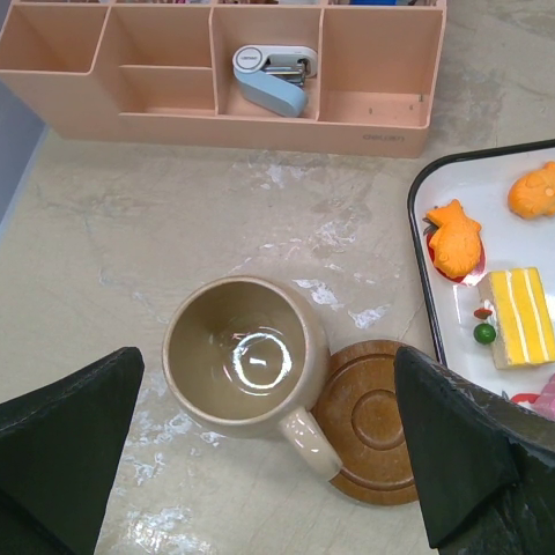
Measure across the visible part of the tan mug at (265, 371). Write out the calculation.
Actual span ≈ 8.4 cm
Endpoints: (238, 436), (298, 295)
Apparent span = sqrt((298 - 238)^2 + (436 - 295)^2) = 153 px
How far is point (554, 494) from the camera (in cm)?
6.0
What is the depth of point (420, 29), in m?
0.314
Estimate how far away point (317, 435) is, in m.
0.248
